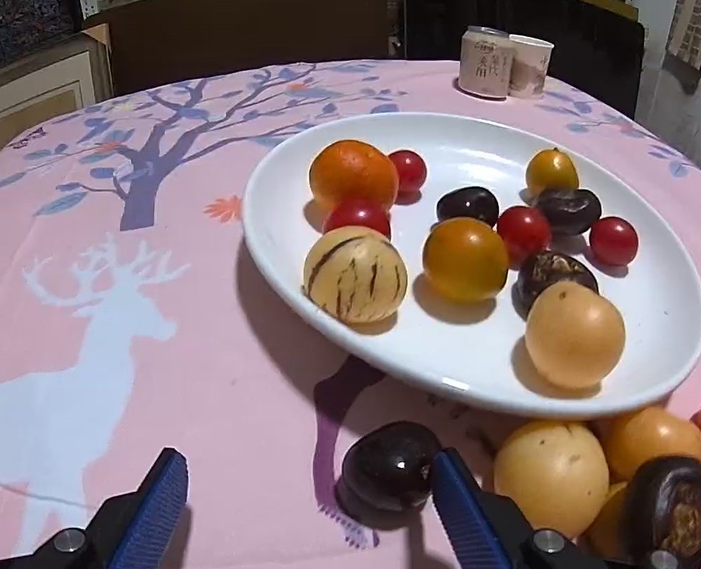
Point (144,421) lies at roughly 14.8 cm from the camera.
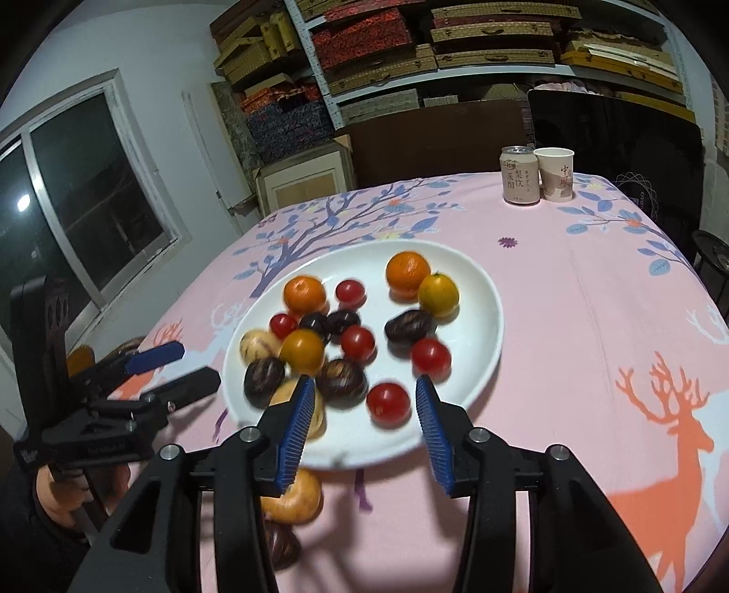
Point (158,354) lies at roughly 19.6 cm from the camera.
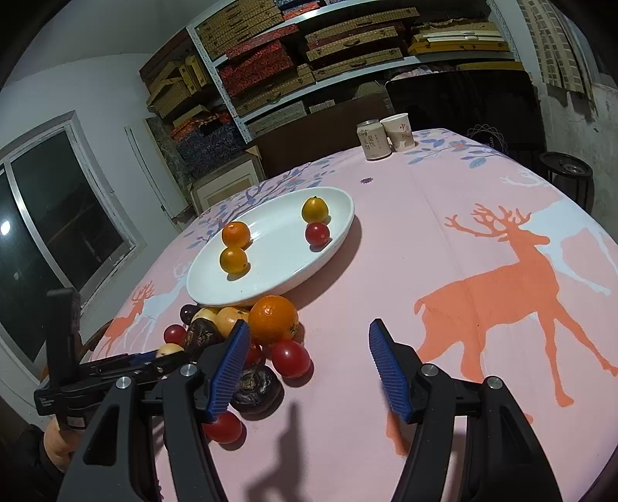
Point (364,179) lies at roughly 43.8 cm from the camera.
